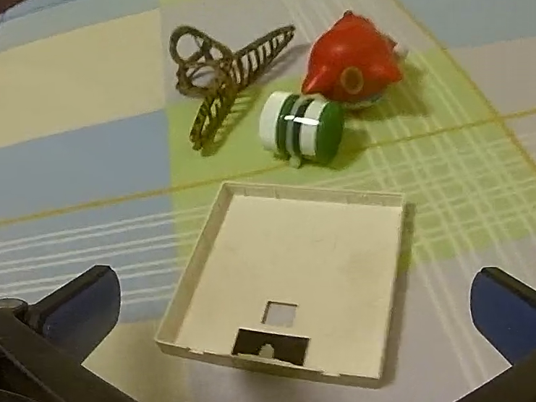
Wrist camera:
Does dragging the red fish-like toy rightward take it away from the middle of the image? yes
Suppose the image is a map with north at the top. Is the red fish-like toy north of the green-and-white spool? yes
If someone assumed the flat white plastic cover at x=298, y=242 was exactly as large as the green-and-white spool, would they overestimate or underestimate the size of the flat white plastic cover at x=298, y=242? underestimate
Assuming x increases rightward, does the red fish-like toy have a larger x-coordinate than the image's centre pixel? yes
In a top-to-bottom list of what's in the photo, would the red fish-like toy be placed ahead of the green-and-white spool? yes
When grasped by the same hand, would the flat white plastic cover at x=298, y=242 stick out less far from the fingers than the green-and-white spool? no
